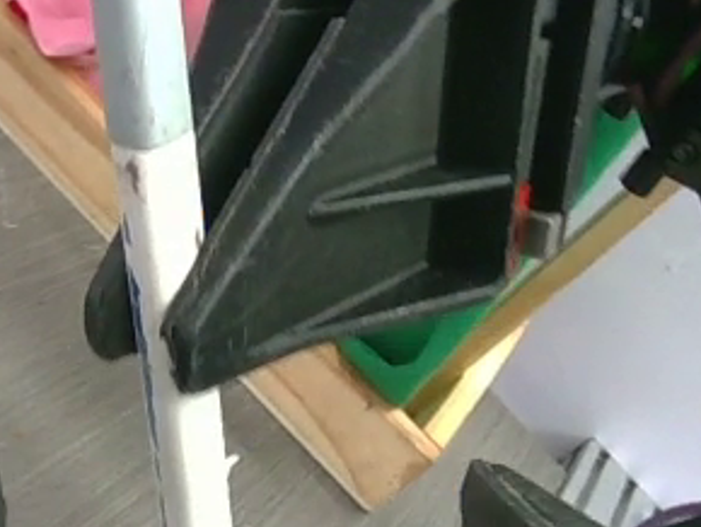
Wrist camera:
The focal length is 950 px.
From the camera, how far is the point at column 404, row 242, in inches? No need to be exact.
7
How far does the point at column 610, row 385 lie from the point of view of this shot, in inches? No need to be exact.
29
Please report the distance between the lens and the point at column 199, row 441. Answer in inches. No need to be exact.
6
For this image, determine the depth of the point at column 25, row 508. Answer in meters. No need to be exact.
0.37
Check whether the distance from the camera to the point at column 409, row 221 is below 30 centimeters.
yep
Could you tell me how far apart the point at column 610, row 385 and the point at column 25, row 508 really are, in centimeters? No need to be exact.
50
